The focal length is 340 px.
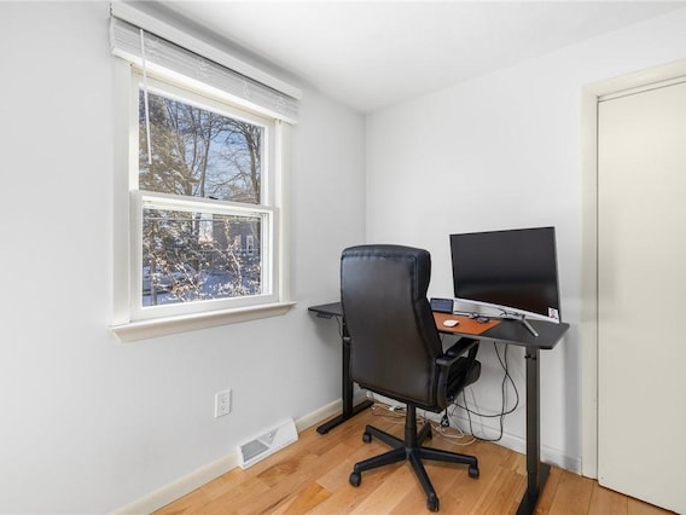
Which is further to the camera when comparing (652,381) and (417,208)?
(417,208)

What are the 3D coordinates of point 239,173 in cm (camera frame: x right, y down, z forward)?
(-63, -51, 205)

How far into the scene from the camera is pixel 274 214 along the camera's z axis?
2.17 meters

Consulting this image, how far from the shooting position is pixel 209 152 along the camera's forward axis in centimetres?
189

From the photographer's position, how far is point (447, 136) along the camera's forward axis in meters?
2.39

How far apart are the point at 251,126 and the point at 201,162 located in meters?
0.45

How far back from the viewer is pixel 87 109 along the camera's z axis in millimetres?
1423

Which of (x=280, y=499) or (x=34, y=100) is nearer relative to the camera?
(x=34, y=100)

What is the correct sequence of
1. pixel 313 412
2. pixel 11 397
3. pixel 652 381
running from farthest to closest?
pixel 313 412 > pixel 652 381 > pixel 11 397

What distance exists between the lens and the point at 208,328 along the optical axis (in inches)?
71.9

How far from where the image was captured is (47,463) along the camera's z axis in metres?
1.33

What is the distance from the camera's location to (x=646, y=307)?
65.2 inches

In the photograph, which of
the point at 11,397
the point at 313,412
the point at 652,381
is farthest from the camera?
the point at 313,412

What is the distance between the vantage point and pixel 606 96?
1.77 metres

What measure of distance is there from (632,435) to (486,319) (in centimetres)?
87

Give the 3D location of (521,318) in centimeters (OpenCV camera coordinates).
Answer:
(105, 36, 197)

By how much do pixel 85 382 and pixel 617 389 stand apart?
253cm

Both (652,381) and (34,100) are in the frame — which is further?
(652,381)

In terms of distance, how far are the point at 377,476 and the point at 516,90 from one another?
2411mm

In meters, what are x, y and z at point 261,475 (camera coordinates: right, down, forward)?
(-0.44, 1.19, 1.84)

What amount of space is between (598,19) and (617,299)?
1411 millimetres

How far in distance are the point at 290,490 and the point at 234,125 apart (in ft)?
6.69

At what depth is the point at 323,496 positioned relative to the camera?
5.51 feet
